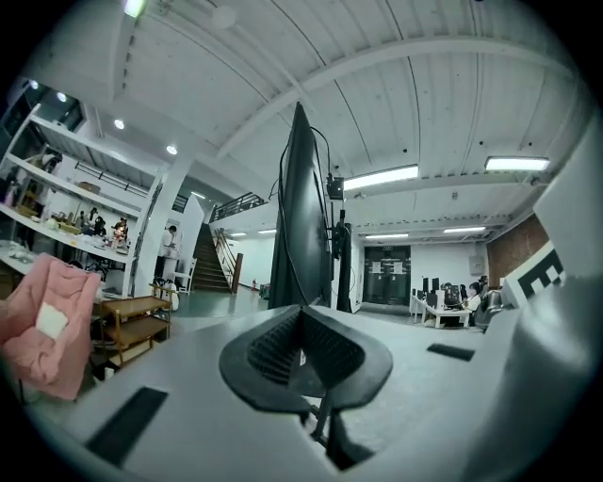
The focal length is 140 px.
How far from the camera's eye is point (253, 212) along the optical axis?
4560mm

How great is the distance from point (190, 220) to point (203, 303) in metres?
2.976

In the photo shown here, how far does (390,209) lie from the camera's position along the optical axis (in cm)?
303.6

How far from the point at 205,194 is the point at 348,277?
8729 millimetres

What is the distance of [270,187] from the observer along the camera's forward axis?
9.283 feet

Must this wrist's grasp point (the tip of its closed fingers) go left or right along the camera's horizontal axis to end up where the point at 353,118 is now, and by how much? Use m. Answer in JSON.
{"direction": "right", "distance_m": 0.594}

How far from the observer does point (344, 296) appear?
657mm

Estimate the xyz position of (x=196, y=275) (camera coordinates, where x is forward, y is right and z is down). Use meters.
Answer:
(3.543, -3.011, 1.064)

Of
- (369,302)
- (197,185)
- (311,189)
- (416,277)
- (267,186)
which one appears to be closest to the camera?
(311,189)

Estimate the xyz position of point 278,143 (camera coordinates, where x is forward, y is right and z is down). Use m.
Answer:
(1.768, -0.304, -1.340)

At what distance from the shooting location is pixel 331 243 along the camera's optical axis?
70.1cm

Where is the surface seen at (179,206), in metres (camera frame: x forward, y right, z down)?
(5.823, -6.068, -1.628)

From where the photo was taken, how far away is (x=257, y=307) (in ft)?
10.124

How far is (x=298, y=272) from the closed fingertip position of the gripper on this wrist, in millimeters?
131

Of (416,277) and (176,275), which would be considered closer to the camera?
(176,275)

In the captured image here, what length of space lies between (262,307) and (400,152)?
155.68 inches

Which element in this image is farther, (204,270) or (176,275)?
(204,270)

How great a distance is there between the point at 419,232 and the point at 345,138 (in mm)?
4016

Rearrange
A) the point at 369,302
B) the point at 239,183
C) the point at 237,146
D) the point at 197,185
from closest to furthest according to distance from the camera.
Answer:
1. the point at 237,146
2. the point at 239,183
3. the point at 369,302
4. the point at 197,185

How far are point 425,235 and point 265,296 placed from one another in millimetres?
5332

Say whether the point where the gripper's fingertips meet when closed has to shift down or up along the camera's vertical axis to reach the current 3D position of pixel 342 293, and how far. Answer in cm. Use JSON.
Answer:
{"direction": "down", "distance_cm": 21.7}

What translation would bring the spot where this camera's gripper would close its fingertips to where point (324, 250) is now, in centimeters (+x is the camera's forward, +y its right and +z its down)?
(47.8, 9.4, -0.3)

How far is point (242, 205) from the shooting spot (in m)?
5.563

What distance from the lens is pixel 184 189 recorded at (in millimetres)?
6004

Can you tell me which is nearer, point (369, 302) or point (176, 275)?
point (176, 275)

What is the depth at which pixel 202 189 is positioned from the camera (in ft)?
22.118

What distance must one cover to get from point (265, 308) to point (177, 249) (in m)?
2.927
